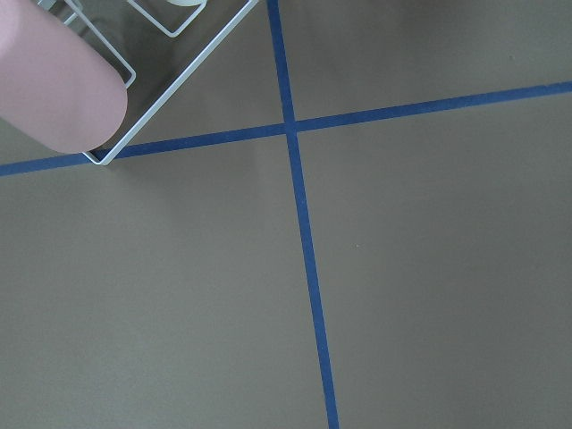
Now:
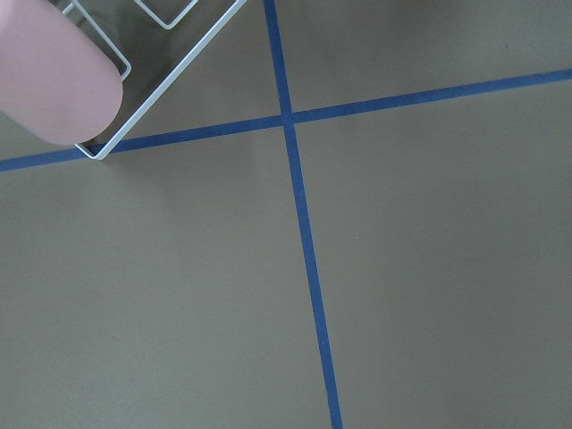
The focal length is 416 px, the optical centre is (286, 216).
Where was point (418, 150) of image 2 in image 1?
[420, 160]
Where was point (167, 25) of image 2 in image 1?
[172, 33]
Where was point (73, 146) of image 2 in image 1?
[79, 153]
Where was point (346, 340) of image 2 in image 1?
[344, 346]
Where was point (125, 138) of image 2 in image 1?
[129, 144]
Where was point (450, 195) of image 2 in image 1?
[451, 205]
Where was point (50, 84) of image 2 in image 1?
[56, 96]
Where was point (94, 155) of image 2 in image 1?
[99, 161]
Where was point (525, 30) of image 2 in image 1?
[530, 42]
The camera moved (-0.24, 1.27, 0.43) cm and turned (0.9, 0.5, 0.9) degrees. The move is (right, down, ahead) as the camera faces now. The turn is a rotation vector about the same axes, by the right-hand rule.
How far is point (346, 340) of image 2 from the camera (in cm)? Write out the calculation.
Match in image 1: (344, 346)
Lens distortion: small
With the camera's turn undone = (344, 346) rotated by (-0.9, -0.5, -0.9) degrees = (343, 352)
Parallax in y = 352 - 340 = 12 px
Pixels from centre = 352 - 216 = 136 px
Depth = (focal length * move down - pixels from centre * move ahead) / parallax = (416 * 1.27 - 136 * 0.43) / 12 = (528.32 - 58.48) / 12 = 469.84 / 12 = 39.2 cm
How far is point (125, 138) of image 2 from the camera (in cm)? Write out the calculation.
Match in image 1: (129, 144)
Lens distortion: small
With the camera's turn undone = (129, 144) rotated by (-0.9, -0.5, -0.9) degrees = (124, 153)
Parallax in y = 153 - 138 = 15 px
Pixels from centre = 153 - 216 = -63 px
Depth = (focal length * move down - pixels from centre * move ahead) / parallax = (416 * 1.27 - (-63) * 0.43) / 15 = (528.32 - (-27.09)) / 15 = 555.41 / 15 = 37.0 cm
